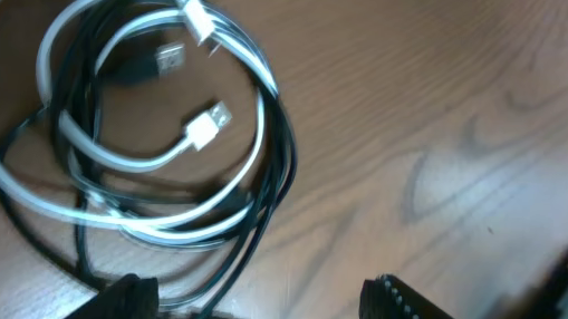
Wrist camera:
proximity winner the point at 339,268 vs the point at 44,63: The point at 44,63
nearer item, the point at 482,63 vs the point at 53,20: The point at 53,20
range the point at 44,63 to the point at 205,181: 9.5 cm
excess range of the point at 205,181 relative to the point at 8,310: 5.0 cm
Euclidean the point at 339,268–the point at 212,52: 16.0 cm
